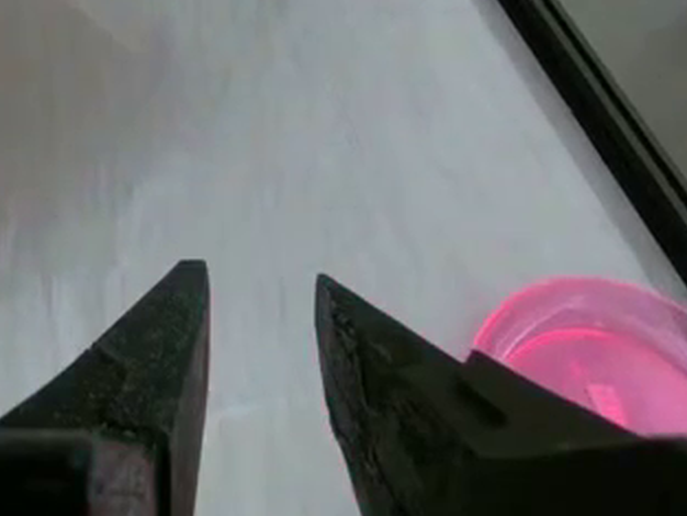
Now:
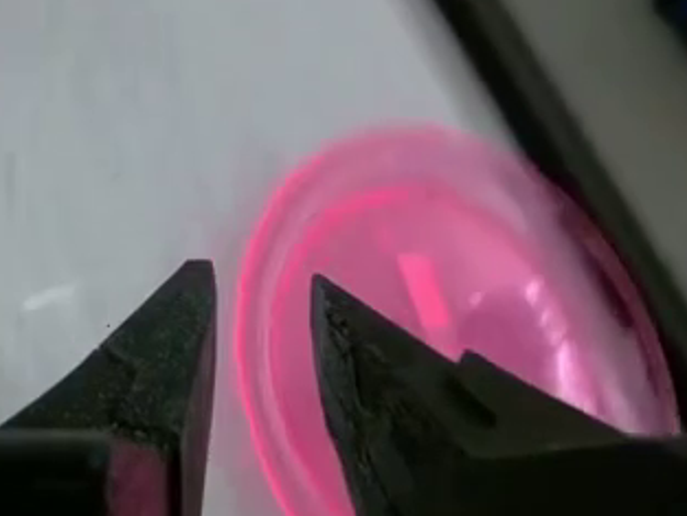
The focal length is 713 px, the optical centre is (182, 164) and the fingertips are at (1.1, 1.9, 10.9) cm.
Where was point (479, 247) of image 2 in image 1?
[662, 385]
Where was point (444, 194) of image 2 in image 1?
[628, 337]
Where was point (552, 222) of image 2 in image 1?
out of view
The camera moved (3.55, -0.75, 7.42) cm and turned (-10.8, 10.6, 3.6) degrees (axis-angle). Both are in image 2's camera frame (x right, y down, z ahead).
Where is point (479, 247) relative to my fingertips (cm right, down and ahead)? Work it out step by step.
Match in image 1: (662, 385)
Lens distortion: small, but the parallax is too slight for a reliable depth
Estimated depth ≈ 24.4 cm
Right of the camera = (x - centre x) * depth / focal length = (479 - 182) * 24.4 / 713 = 10.2 cm
Down from the camera = (y - centre y) * depth / focal length = (247 - 164) * 24.4 / 713 = 2.8 cm
Offset = (right, down, depth) - fingertips = (10.2, 2.8, 24.4) - (1.1, 1.9, 10.9) = (9.1, 0.9, 13.5) cm
Between the fingers? no
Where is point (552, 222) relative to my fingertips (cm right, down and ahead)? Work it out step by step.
Match in image 1: out of view, so can't triangulate
Estimated depth ≈ 25.5 cm
Right of the camera = (x - centre x) * depth / focal length = (552 - 182) * 25.5 / 713 = 13.2 cm
Down from the camera = (y - centre y) * depth / focal length = (222 - 164) * 25.5 / 713 = 2.1 cm
Offset = (right, down, depth) - fingertips = (13.2, 2.1, 25.5) - (1.1, 1.9, 10.9) = (12.1, 0.2, 14.6) cm
Between the fingers? no
